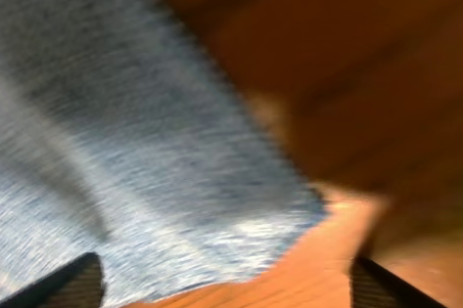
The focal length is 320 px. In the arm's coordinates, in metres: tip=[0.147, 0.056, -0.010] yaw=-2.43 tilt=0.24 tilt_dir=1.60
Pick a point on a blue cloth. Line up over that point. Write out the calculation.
Blue cloth: at (94, 151)
Spot straight below the gripper: (229, 264)
Gap right in the picture ≈ -0.037 m
Gap up in the picture ≈ 0.038 m
Picture right, in the arm's axes = (cos(yaw), sin(yaw)) = (cos(-2.43), sin(-2.43)) = (-0.757, -0.653)
Picture up, in the arm's axes = (-sin(yaw), cos(yaw)) = (0.653, -0.757)
Move = gap right · picture right + gap up · picture up = -0.037 · (-0.757, -0.653) + 0.038 · (0.653, -0.757) = (0.053, -0.005) m
New position = tip + move = (0.147, 0.056) + (0.053, -0.005) = (0.200, 0.051) m
Length of the move = √(0.053² + (-0.005)²) = 0.053 m
Lined up before moving (within 0.02 m)? 0.053 ≥ 0.02, so no
